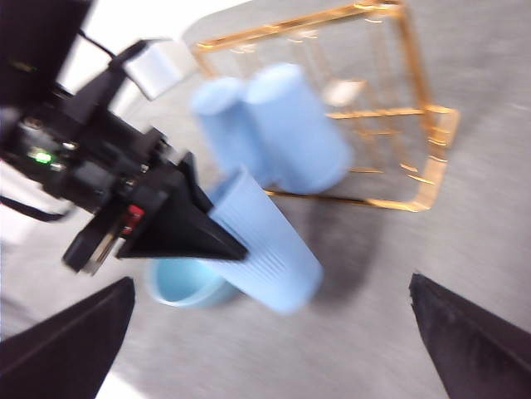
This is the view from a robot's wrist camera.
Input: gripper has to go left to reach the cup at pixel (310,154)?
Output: No
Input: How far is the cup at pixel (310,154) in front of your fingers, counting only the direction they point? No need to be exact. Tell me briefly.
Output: Roughly 24 cm ahead of the tips.
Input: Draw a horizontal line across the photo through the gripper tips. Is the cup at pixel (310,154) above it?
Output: Yes.
